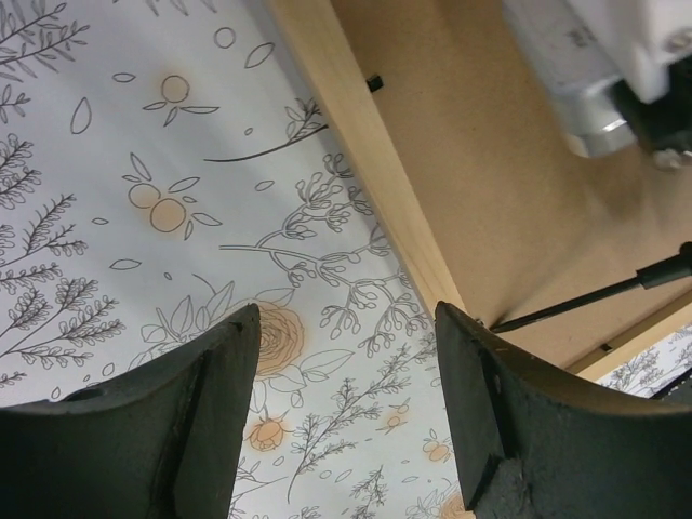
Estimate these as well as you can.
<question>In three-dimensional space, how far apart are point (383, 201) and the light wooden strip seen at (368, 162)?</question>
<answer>My estimate is 1.6 centimeters.</answer>
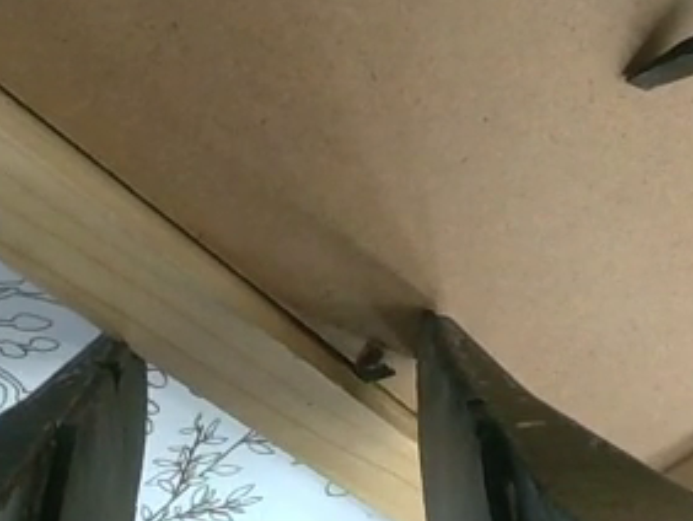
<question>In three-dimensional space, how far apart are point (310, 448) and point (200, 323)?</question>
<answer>My estimate is 3.3 centimeters.</answer>
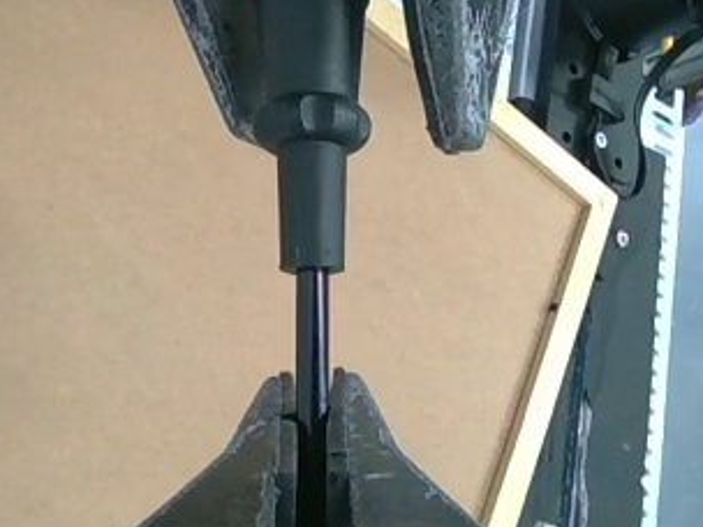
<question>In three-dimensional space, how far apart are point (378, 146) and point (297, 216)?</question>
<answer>My estimate is 29.1 centimeters.</answer>
